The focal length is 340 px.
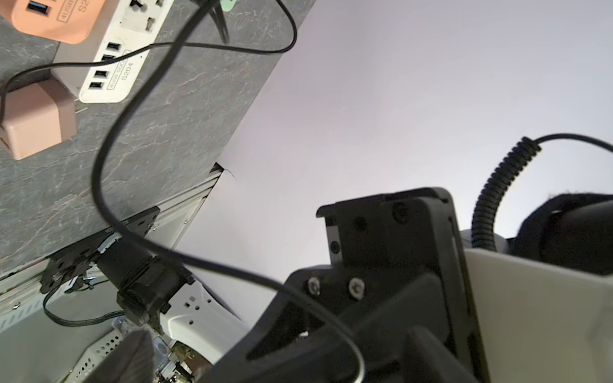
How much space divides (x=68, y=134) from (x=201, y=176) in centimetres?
43.6

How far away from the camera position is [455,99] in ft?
2.109

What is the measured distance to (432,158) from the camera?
0.682 m

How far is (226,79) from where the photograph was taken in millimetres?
491

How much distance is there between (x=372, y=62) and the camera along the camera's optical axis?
2.137 feet

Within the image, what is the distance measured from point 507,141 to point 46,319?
0.810 meters

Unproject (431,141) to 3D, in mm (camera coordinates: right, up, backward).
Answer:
(233, 93, -673)

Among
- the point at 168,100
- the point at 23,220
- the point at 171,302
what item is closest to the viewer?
the point at 23,220

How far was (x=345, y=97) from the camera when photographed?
68.1 centimetres

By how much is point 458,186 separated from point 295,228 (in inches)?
13.41

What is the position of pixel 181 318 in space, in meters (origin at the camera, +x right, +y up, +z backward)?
(-0.161, -0.148, -0.437)

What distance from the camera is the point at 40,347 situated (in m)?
0.561

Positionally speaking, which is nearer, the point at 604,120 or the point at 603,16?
the point at 603,16

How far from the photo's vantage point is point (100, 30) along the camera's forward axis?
208mm

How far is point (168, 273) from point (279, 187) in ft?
1.125

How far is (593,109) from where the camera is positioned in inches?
23.77

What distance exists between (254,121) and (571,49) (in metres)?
0.568

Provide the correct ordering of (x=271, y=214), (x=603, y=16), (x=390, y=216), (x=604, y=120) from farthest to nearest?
(x=271, y=214) > (x=604, y=120) > (x=603, y=16) > (x=390, y=216)

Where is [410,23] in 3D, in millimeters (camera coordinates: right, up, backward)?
(186, 288, -619)

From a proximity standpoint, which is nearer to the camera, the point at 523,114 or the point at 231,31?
the point at 231,31

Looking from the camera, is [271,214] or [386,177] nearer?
[386,177]

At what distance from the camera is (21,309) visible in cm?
42.3

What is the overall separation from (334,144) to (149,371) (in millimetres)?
642
